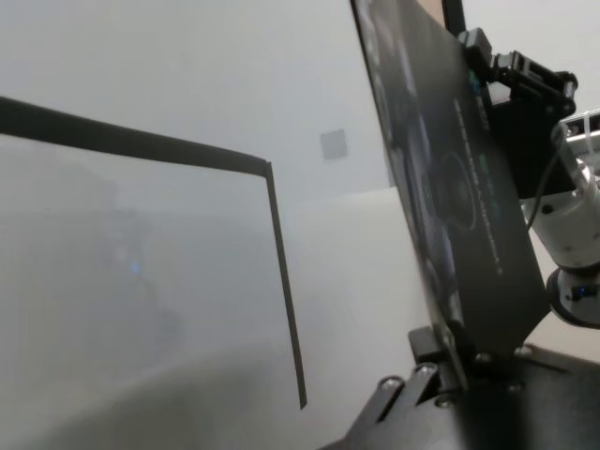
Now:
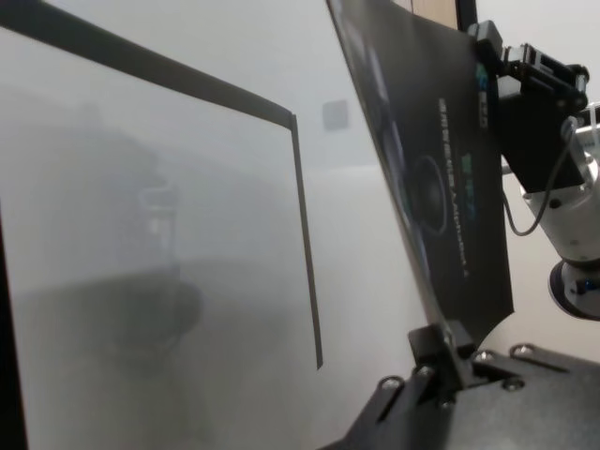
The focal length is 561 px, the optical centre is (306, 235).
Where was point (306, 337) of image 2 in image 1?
[287, 377]
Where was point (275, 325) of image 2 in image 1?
[252, 370]
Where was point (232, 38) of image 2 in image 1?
[197, 100]
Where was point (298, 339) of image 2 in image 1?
[279, 380]
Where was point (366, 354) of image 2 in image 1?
[356, 387]
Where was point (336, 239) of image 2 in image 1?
[318, 276]
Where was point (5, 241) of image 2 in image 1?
out of view
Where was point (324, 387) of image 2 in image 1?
[310, 425]
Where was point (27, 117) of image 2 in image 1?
out of view
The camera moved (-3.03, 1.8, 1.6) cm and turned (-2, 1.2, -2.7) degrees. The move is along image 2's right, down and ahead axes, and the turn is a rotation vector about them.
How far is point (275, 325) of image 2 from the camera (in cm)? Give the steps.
Match in image 1: (252, 370)
Lens distortion: small
Corrected for the turn = (252, 370) rotated by (2, -1.2, 2.7) degrees = (235, 347)
Shift in x = 235 - 275 = -40 px
Pixels from centre = 235 - 306 = -71 px
Depth = (focal length * move right - pixels from centre * move ahead) / shift = (561 * (-3.03) - (-71) * 1.6) / (-40) = (-1699.83 - (-113.6)) / (-40) = -1586.23 / (-40) = 39.7 cm
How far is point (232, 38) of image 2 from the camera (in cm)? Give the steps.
Match in image 1: (197, 100)
Lens distortion: small
Corrected for the turn = (197, 100) rotated by (2, -1.2, 2.7) degrees = (191, 73)
Shift in x = 191 - 232 = -41 px
Pixels from centre = 191 - 306 = -115 px
Depth = (focal length * move right - pixels from centre * move ahead) / shift = (561 * (-3.03) - (-115) * 1.6) / (-41) = (-1699.83 - (-184)) / (-41) = -1515.83 / (-41) = 37.0 cm
